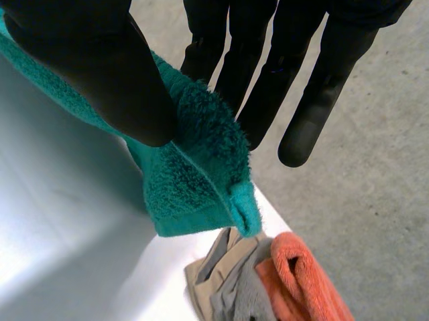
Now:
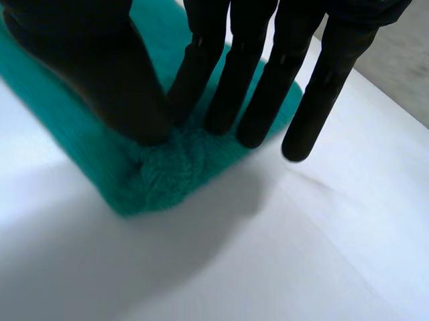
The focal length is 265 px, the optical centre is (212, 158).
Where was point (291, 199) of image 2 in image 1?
[45, 210]
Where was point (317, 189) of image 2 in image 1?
[75, 204]
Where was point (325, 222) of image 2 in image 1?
[68, 224]
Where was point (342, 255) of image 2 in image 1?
[69, 244]
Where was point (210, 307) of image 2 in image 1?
out of view
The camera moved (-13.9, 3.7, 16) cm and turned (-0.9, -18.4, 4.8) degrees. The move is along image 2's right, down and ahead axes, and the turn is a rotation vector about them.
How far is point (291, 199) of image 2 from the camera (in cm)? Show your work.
Match in image 1: (45, 210)
Lens distortion: small
With the camera's turn undone = (45, 210) rotated by (0.9, 18.4, -4.8) degrees = (151, 208)
Parallax in x = 151 − 291 = -140 px
Pixels from centre = 151 − 212 = -61 px
Depth = (focal length × move right − pixels from centre × move ahead) / parallax = (265 × (-13.9) − (-61) × 16) / (-140) = (-3683.5 − (-976)) / (-140) = -2707.5 / (-140) = 19.3 cm
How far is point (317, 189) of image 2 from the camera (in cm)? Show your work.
Match in image 1: (75, 204)
Lens distortion: small
With the camera's turn undone = (75, 204) rotated by (0.9, 18.4, -4.8) degrees = (174, 202)
Parallax in x = 174 − 317 = -143 px
Pixels from centre = 174 − 212 = -38 px
Depth = (focal length × move right − pixels from centre × move ahead) / parallax = (265 × (-13.9) − (-38) × 16) / (-143) = (-3683.5 − (-608)) / (-143) = -3075.5 / (-143) = 21.5 cm
